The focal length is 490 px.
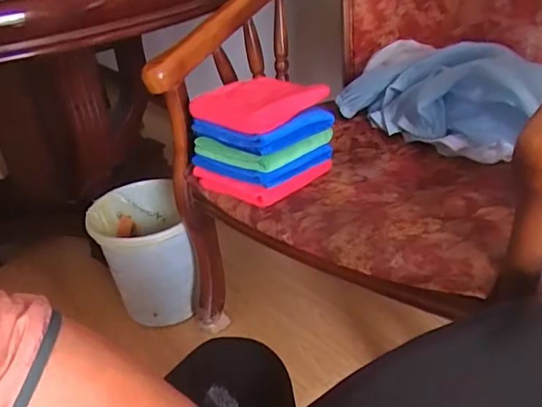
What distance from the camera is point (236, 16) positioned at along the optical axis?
2.807 ft

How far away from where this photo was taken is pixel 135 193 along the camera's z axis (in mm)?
1222

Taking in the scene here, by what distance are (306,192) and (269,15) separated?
1.111 feet

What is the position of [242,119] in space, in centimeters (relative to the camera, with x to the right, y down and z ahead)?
(-4.3, -12.4, 72.6)

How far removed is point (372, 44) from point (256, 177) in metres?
0.418

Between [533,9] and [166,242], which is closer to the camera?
[533,9]

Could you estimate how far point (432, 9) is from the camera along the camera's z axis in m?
0.909

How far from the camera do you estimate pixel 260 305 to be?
1.361 metres

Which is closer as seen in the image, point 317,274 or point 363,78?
point 363,78

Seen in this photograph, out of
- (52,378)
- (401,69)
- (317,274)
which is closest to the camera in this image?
(52,378)

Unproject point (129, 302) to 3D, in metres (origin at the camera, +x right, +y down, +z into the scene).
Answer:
(-0.330, 0.231, 1.143)

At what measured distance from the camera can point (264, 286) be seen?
4.537 feet

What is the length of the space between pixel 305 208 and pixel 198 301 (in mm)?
493

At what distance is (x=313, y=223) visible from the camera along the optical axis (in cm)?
70.6

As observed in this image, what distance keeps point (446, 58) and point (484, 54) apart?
59 millimetres

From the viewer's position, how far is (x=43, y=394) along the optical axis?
28.6 cm

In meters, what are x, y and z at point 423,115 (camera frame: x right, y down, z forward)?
(0.242, -0.140, 0.792)

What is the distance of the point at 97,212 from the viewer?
115.3cm

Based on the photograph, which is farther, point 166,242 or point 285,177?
point 166,242

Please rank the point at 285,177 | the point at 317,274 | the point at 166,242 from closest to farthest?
the point at 285,177 < the point at 166,242 < the point at 317,274

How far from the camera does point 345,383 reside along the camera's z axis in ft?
1.333

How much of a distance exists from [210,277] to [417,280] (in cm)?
56.8

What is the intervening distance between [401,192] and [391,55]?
0.313 metres
